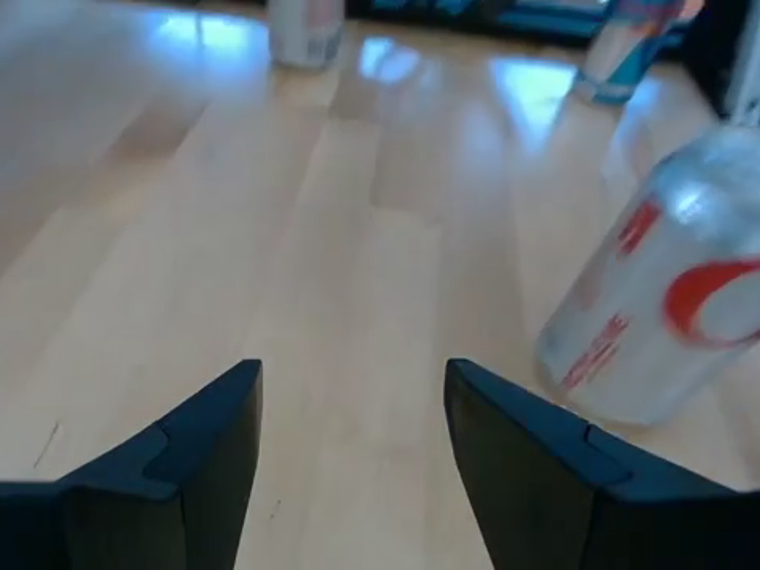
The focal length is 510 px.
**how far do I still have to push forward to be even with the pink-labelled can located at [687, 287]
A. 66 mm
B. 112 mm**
A.

